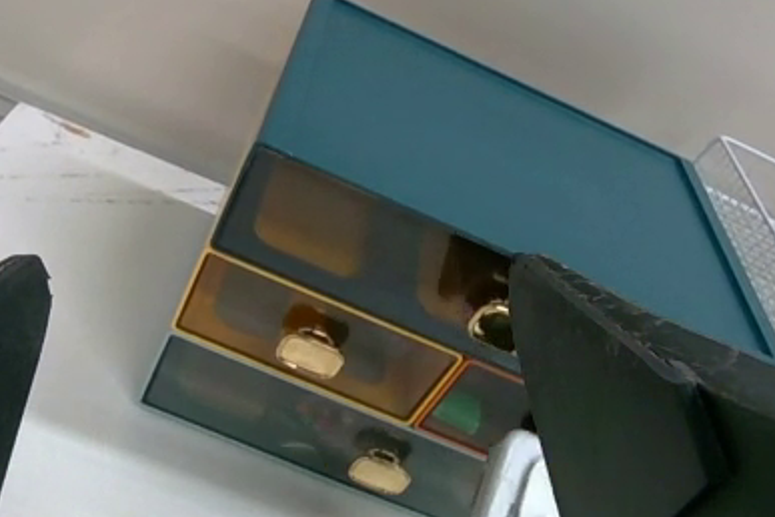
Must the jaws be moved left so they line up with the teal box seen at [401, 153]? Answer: No
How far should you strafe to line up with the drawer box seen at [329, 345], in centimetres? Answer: 2.2 centimetres to the right
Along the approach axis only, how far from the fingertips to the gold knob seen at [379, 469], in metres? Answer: About 0.092 metres
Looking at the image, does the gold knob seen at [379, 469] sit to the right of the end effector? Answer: Yes
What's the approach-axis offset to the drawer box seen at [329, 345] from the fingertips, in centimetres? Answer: About 13.1 centimetres
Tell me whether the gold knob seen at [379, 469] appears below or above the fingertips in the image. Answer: Below
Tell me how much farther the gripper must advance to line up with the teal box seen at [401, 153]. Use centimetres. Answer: About 21.1 centimetres
